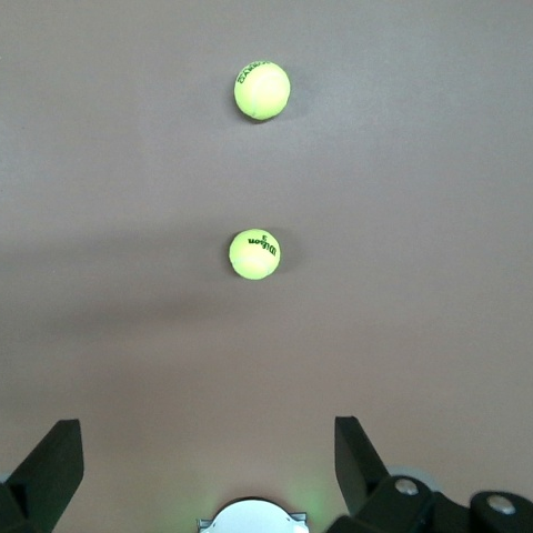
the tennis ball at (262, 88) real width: 6.6 cm
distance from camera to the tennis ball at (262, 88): 50.5 cm
